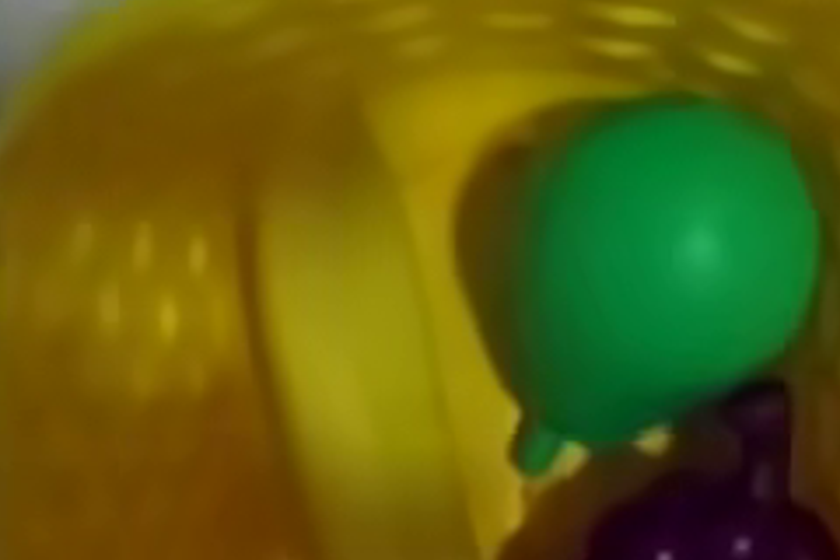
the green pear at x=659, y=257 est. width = 70 mm.
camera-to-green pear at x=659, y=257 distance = 274 mm.
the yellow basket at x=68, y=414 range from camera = 256 mm.
